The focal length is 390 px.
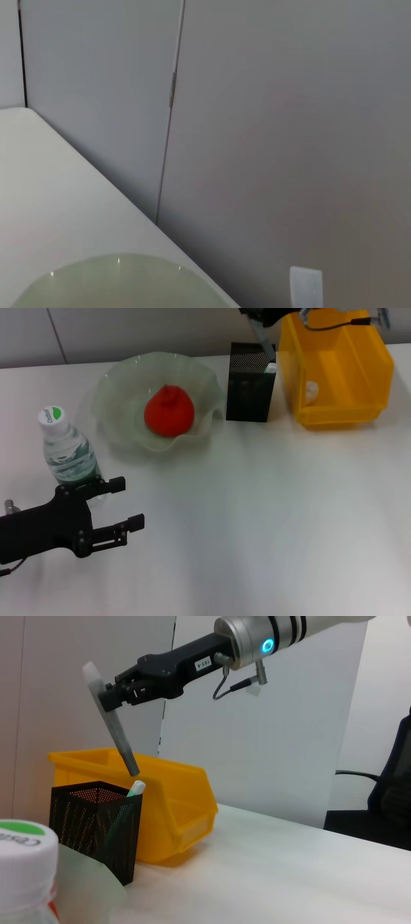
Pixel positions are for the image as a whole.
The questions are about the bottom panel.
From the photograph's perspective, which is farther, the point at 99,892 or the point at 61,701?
the point at 61,701

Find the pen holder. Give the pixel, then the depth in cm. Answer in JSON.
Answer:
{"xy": [97, 823], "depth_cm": 39.8}

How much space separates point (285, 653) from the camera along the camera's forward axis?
2.698 feet

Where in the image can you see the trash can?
(168, 801)

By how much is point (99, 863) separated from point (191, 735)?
55.8 centimetres

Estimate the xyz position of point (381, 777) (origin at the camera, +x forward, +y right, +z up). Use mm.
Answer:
(2177, 992, -33)

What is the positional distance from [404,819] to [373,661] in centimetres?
95.3

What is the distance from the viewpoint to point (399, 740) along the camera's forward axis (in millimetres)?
2180

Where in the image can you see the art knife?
[119,735]

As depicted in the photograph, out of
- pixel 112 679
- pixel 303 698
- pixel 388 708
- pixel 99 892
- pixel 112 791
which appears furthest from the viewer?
pixel 388 708

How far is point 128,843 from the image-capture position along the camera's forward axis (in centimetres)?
44.4

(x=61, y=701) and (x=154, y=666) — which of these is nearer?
(x=154, y=666)

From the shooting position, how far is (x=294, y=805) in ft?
2.827

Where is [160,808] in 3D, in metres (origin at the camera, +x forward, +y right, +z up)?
(0.492, -0.051, -0.047)

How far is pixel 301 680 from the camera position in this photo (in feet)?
2.694

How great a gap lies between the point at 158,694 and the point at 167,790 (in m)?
0.241

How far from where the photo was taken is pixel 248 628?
0.410 meters

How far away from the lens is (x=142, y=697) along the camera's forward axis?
419 millimetres

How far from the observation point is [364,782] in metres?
2.363

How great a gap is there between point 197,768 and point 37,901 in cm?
49.9
